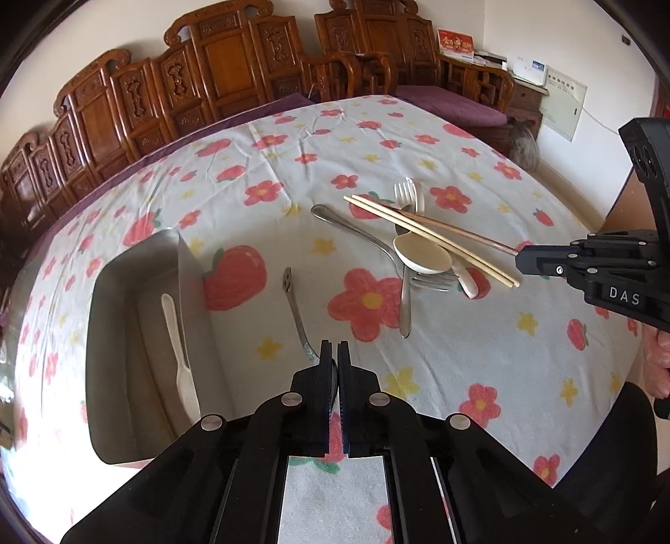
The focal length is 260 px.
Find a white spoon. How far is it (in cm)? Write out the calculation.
Location: (417, 252)
Edges: (393, 241), (449, 269)
Span in the image = sqrt((449 - 393)**2 + (269 - 241)**2) = 63 px
Actual span ~ 5.3 cm
Depth = focal length * actual span / span in the image = 260 * 5.3 / 63 = 21.9 cm
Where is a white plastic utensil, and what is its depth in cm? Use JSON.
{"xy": [184, 378], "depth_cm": 18.1}
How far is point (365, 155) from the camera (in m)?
0.354
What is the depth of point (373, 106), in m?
0.509
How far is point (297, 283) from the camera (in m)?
0.231
